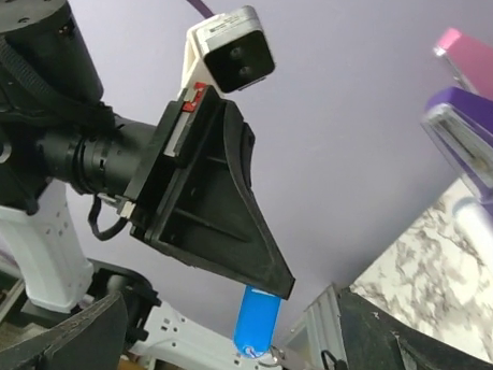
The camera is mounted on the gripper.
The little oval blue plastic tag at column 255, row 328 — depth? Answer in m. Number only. 0.234
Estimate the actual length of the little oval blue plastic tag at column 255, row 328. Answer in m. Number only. 0.036
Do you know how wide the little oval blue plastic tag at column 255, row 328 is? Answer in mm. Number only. 21
